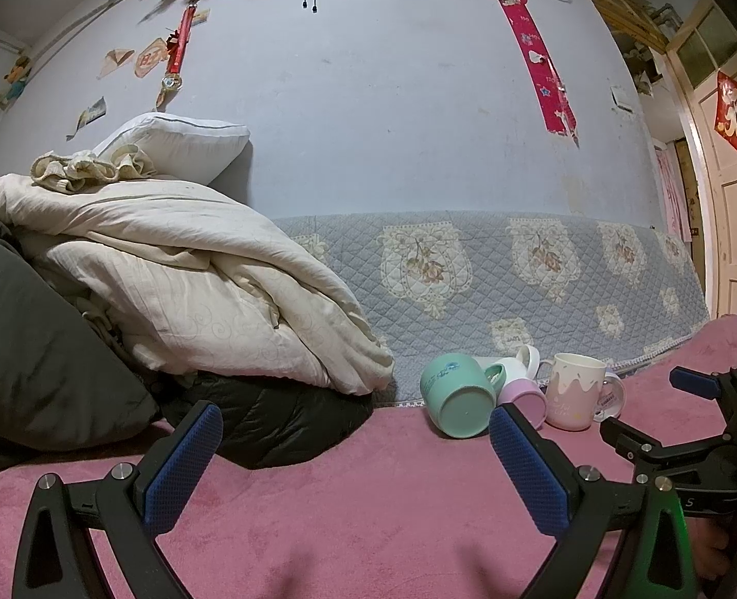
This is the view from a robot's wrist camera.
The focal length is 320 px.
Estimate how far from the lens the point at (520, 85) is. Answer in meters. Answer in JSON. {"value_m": 0.708}
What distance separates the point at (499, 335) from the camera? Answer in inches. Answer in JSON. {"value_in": 23.7}
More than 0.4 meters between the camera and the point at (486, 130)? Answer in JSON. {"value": true}
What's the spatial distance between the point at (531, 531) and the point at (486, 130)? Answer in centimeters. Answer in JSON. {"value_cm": 85.3}
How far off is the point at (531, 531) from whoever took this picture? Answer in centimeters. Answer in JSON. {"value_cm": 17.1}
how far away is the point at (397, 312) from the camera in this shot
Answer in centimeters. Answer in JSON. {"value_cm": 62.6}
